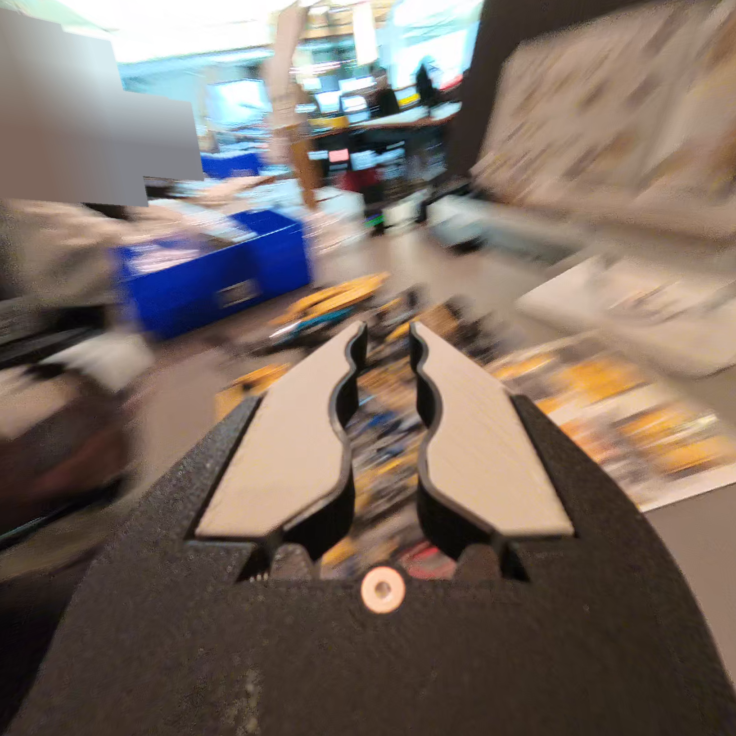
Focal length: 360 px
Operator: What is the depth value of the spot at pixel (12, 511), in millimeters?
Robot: The spot at pixel (12, 511) appears at a camera distance of 291 millimeters.
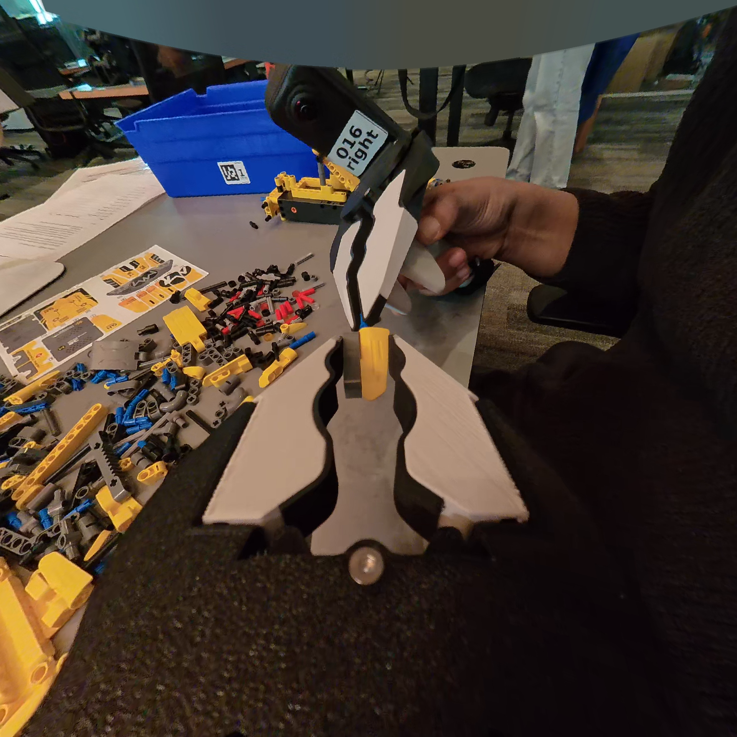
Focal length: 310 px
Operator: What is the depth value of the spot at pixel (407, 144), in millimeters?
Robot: The spot at pixel (407, 144) appears at a camera distance of 193 millimeters.
